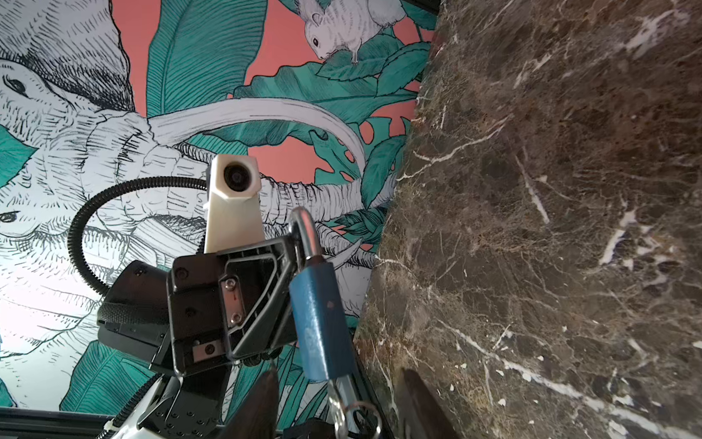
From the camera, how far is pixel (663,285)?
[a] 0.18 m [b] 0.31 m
a

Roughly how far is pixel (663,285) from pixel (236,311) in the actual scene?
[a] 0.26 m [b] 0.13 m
a

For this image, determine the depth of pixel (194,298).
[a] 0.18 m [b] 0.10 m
a

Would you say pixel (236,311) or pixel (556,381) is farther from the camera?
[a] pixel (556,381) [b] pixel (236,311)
a

